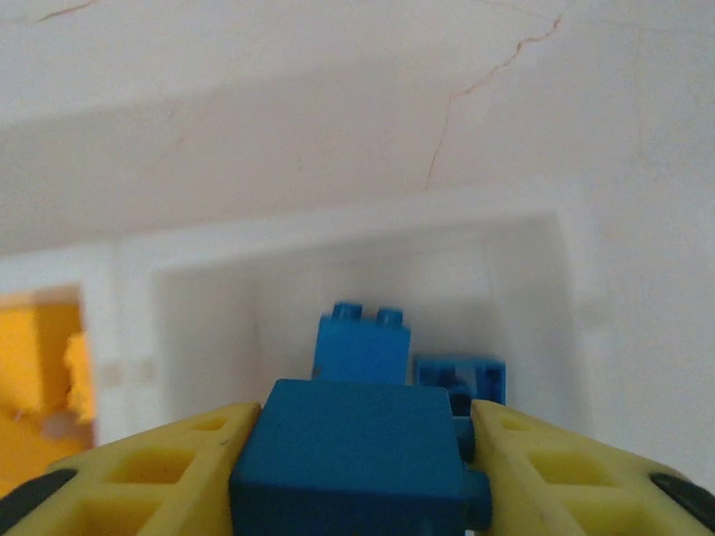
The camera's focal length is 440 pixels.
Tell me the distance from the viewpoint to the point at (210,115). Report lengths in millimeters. about 194mm
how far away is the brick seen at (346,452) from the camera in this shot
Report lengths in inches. about 3in
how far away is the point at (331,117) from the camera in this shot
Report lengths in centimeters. about 19cm
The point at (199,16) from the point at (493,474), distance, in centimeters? about 21cm
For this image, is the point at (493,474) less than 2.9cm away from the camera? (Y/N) N
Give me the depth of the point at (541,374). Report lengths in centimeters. about 18cm
